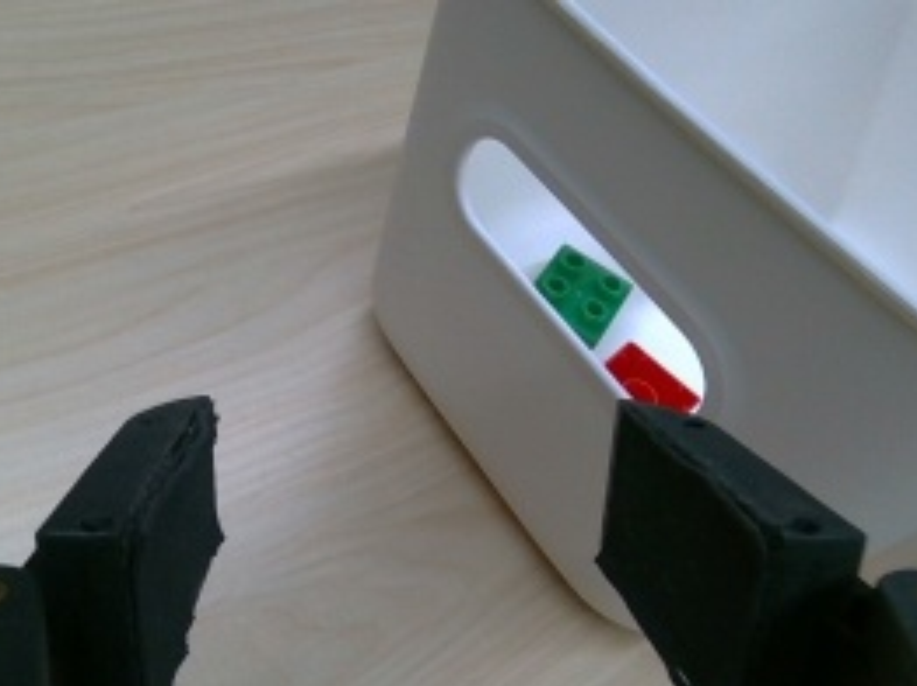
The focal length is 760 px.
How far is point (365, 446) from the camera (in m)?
0.261
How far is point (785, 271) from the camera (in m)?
0.131
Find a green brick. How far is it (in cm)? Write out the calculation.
Position in the image: (579, 288)
Edges: (543, 270), (613, 317)
Size in the image = √((613 - 543)² + (317 - 270)²) = 84 px
Physical size ≈ 3.1 cm
Depth = focal length · physical size / size in the image = 760 · 3.1 / 84 = 28.0 cm
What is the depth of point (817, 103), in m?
0.339
